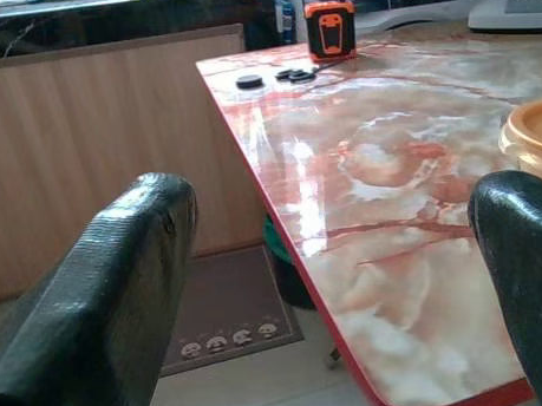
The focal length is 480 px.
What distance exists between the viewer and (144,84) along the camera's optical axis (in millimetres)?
1204

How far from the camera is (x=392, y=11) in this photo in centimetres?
108.7

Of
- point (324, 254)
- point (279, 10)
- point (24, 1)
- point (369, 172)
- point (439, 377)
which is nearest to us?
point (439, 377)

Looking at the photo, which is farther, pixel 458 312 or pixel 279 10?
pixel 279 10

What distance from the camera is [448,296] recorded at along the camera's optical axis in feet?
0.858

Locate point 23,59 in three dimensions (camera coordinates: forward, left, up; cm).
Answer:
(114.2, 57.9, 33.8)

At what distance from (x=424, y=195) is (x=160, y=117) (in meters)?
0.998

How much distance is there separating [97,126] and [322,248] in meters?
1.056

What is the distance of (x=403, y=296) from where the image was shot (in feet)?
0.880

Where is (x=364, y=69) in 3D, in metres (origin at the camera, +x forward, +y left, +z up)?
(0.709, -0.141, 0.204)

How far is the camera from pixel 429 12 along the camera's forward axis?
1.078 meters

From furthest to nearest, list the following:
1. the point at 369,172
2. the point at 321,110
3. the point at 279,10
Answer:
1. the point at 279,10
2. the point at 321,110
3. the point at 369,172

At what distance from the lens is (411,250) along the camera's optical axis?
0.304m

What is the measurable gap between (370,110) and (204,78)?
33.8 cm

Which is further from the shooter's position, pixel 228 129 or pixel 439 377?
pixel 228 129

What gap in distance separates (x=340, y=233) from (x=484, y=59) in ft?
1.605

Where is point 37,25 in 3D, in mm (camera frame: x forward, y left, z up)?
(1112, 536, 410)

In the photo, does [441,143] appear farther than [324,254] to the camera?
Yes

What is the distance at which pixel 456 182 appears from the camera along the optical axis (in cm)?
37.1

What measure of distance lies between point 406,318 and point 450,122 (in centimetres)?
29.3

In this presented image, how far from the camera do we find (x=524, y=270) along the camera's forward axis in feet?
0.263

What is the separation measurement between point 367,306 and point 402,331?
26mm

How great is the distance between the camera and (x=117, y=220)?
0.080 metres
